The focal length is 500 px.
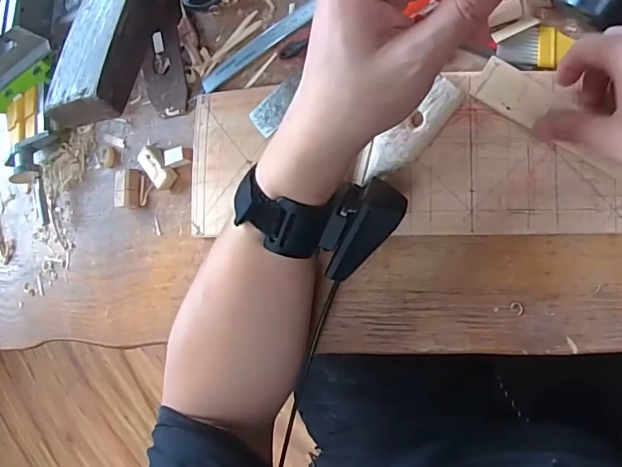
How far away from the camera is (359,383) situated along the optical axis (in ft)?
1.835

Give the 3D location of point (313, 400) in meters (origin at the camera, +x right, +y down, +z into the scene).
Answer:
(-0.005, 0.205, 0.601)

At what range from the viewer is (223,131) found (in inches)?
15.49

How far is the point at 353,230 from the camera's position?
0.303 m

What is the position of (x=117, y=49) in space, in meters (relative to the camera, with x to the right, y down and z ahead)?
(-0.140, -0.119, 0.307)

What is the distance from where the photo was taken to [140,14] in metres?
0.325

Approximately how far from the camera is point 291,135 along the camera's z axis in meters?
0.260

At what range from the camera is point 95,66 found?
299 mm

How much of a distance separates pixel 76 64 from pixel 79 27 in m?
0.038

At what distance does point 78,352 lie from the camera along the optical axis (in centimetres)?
157.2

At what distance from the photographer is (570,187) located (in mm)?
298

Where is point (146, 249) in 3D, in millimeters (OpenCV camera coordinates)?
(-153, 14, 438)

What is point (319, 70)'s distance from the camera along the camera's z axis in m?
0.230

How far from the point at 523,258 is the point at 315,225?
147 millimetres
